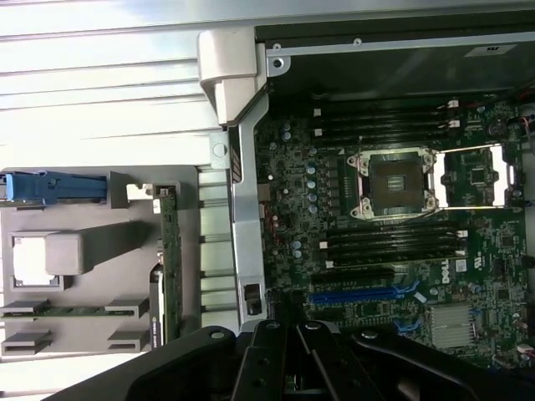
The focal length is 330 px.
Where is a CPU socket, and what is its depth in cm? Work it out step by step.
Pixel: (393, 177)
Edge pixels: (357, 186), (431, 181)
Span in the image = √((431 - 357)² + (186 - 181)²) = 74 px
Real span ≈ 8.0 cm
Depth = focal length × real span / span in the image = 330 × 8.0 / 74 = 35.7 cm
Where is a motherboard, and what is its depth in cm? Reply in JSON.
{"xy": [390, 200], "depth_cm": 35.1}
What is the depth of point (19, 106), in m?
0.367
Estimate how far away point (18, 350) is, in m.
0.342
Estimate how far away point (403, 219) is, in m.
0.352
